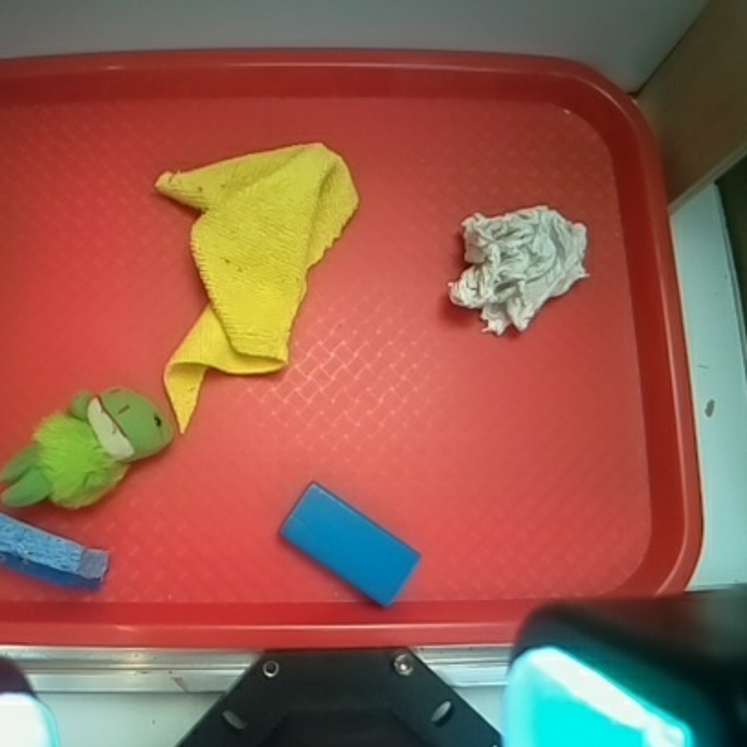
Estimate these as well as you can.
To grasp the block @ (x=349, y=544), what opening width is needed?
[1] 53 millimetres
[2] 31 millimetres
2

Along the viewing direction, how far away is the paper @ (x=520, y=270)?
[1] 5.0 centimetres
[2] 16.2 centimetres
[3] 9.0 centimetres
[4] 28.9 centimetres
4

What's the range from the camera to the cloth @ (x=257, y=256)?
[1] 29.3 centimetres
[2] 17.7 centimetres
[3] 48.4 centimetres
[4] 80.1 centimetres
1

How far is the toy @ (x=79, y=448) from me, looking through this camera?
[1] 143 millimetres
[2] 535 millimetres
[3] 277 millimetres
3

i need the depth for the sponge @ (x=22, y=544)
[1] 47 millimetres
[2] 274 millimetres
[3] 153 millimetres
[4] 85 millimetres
2

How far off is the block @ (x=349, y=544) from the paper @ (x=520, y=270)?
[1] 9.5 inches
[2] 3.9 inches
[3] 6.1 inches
3

